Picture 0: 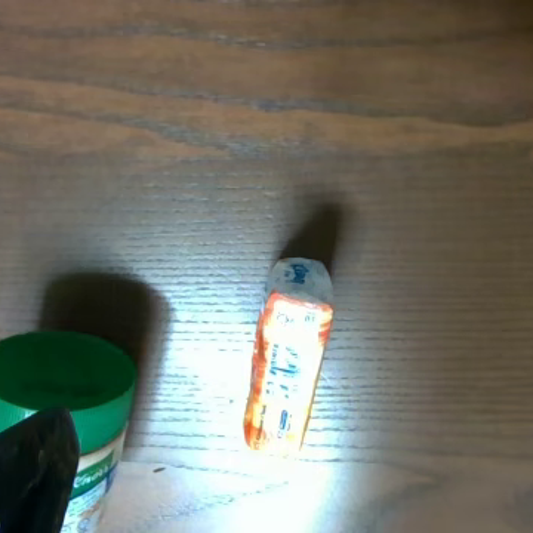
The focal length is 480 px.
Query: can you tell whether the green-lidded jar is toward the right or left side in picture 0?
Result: left
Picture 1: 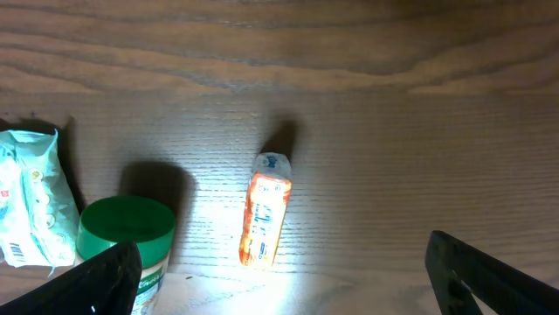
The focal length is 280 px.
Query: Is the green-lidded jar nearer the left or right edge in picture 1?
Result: left
